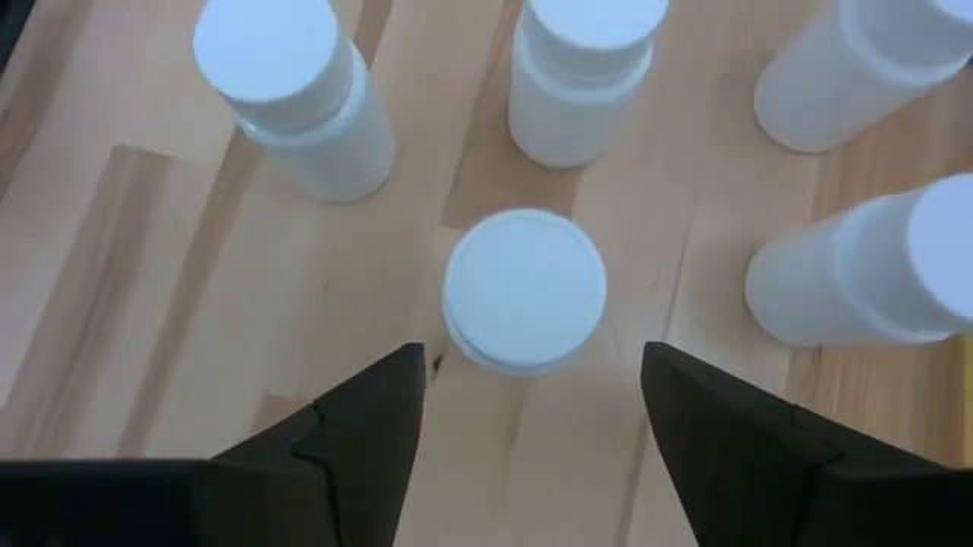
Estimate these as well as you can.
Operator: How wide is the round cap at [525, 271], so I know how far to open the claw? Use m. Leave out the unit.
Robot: 0.035
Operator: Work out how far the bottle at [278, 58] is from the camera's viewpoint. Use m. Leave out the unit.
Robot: 0.118
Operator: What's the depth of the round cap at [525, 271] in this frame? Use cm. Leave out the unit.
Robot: 10.8
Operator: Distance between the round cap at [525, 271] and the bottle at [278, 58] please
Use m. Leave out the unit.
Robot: 0.078
